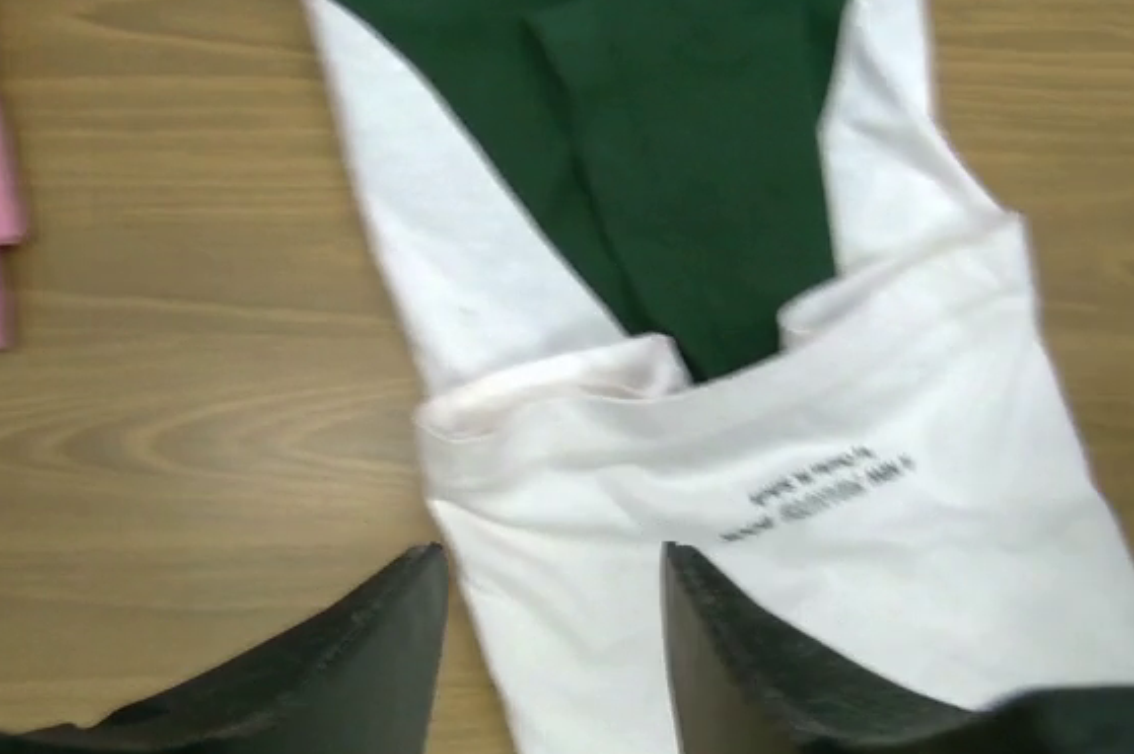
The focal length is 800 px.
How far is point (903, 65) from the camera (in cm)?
31.5
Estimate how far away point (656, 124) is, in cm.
29.9
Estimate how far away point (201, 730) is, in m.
0.07
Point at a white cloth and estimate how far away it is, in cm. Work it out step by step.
Pixel: (883, 479)
Edge pixels: (485, 650), (1077, 445)
Size in pixels = √((1077 − 485)² + (650 − 445)²) = 626 px
Physical size ≈ 25.0 cm
Distance from the camera = focal length × physical size / size in pixels = 800 × 25.0 / 626 = 31.9 cm
